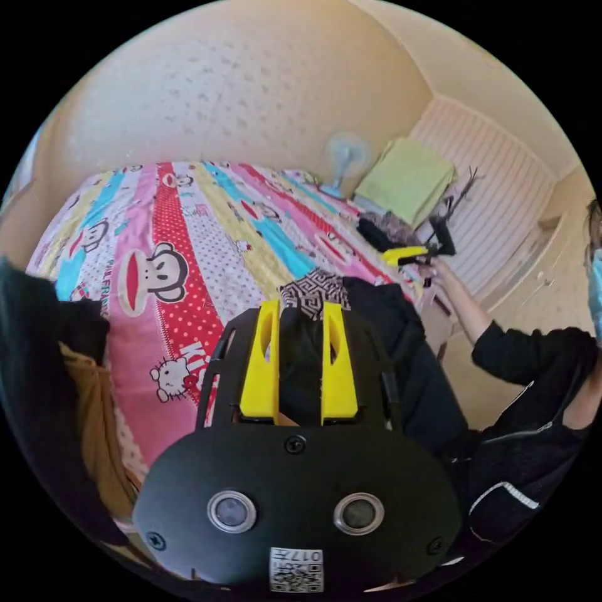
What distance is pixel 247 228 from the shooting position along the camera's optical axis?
57.5 cm

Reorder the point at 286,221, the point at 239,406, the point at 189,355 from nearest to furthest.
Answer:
1. the point at 239,406
2. the point at 189,355
3. the point at 286,221

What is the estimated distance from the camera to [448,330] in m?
2.048

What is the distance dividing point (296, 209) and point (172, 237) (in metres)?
0.653

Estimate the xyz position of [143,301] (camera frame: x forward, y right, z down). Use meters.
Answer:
(0.288, -0.338, -0.013)

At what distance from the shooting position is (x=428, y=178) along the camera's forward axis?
5.001 ft

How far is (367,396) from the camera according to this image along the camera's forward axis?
0.066 metres

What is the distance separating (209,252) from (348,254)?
1.803ft

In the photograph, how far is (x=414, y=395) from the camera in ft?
1.572

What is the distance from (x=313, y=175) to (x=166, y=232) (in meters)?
1.626

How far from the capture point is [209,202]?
601mm

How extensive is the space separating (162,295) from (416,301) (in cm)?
90.8

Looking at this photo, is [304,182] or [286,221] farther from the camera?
[304,182]

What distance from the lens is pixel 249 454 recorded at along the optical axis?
4.2cm

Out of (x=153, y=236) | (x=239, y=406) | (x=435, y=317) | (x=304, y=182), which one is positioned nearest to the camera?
(x=239, y=406)

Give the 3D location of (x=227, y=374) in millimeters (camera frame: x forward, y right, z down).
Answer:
(72, -33, 30)

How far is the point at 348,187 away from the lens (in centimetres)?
208.5

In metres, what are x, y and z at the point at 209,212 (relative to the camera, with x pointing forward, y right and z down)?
(0.557, -0.350, -0.358)

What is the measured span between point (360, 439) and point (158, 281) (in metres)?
0.461

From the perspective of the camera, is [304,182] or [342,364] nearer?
[342,364]

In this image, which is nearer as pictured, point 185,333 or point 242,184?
point 185,333

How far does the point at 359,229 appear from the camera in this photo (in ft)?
3.404

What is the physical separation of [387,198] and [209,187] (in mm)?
2199
